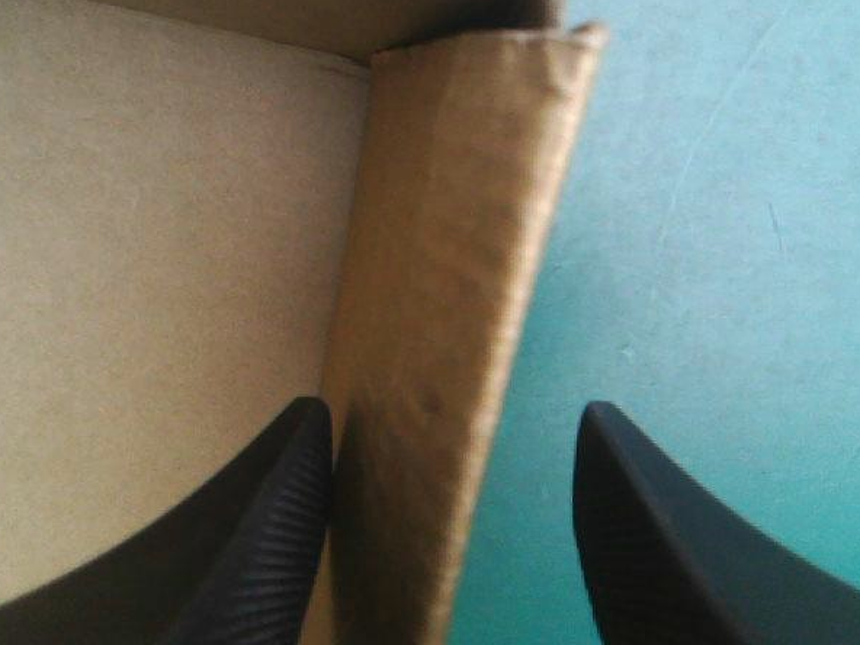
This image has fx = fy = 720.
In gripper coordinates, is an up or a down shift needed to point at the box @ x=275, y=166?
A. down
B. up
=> B
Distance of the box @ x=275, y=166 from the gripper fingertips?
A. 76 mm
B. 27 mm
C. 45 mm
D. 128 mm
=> A
